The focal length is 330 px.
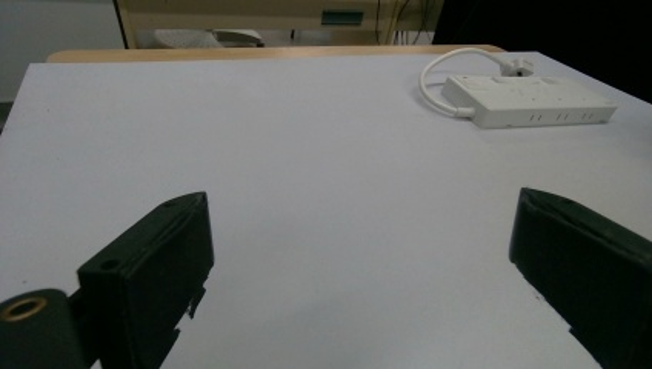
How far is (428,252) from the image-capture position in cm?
22.5

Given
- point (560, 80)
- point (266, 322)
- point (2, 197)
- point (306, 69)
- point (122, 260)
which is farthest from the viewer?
point (560, 80)

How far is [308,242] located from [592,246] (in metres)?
0.166

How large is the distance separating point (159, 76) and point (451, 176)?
0.322 m

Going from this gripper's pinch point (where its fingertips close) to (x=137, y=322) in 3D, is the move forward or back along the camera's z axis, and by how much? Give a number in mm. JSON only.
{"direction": "back", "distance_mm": 53}

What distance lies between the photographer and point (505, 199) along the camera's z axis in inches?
11.13

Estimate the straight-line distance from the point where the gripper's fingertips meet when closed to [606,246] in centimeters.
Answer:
6.7

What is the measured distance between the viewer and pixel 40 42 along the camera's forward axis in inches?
44.01

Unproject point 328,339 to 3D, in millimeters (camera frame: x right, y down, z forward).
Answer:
(1, 79, 172)

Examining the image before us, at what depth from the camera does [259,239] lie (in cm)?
21.5

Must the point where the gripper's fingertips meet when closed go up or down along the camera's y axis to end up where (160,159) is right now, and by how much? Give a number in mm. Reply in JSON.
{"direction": "up", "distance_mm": 28}

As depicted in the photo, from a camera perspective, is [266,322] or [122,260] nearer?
[122,260]

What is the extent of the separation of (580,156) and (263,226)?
1.154ft

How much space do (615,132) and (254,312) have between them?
1.612 ft

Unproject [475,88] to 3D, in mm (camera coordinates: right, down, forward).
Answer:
(179, -116, 398)

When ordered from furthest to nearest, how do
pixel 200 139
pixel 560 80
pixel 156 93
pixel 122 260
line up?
pixel 560 80, pixel 156 93, pixel 200 139, pixel 122 260

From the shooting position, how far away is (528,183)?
305 mm

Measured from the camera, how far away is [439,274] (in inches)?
8.39

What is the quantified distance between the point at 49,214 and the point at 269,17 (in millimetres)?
1459

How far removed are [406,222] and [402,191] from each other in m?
0.034

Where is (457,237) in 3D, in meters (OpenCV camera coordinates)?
(0.095, 0.038, 0.240)

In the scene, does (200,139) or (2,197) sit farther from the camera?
(200,139)

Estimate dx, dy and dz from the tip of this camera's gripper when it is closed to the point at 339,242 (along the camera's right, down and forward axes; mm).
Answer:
(-1, 31, 109)

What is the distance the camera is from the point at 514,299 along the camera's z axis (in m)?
0.206

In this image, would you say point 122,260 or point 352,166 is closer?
point 122,260

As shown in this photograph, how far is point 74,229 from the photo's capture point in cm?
20.1

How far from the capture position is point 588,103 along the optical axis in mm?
417
